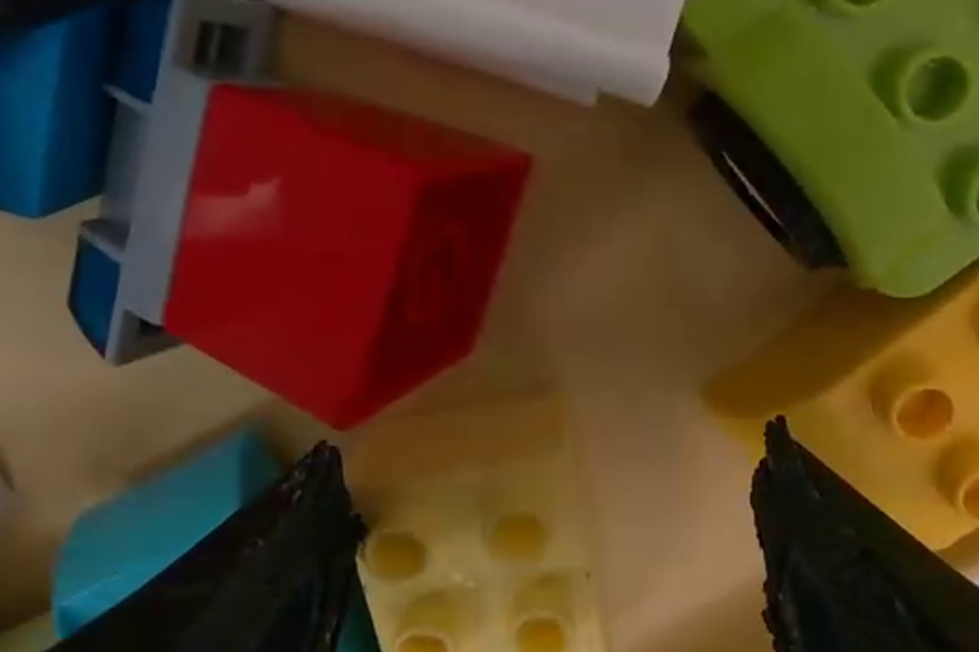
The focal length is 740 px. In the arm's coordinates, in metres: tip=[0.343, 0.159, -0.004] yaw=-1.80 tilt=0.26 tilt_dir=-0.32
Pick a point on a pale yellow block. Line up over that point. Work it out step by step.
Pale yellow block: at (467, 561)
Going straight down, the gripper lands at: (542, 472)
Gap right in the picture ~ -0.011 m
Gap up in the picture ~ -0.012 m
Picture right, in the arm's axes = (cos(yaw), sin(yaw)) = (cos(-1.80), sin(-1.80)) = (-0.227, -0.974)
Picture up, in the arm's axes = (-sin(yaw), cos(yaw)) = (0.974, -0.227)
Move = gap right * picture right + gap up * picture up = -0.011 * (-0.227, -0.974) + (-0.012) * (0.974, -0.227) = (-0.009, 0.013) m
Target = tip + move = (0.343, 0.159) + (-0.009, 0.013) = (0.334, 0.172) m
Distance to move = sqrt((-0.009)**2 + 0.013**2) = 0.016 m
Lined up before the move (within 0.02 m)? 0.016 < 0.02, so yes
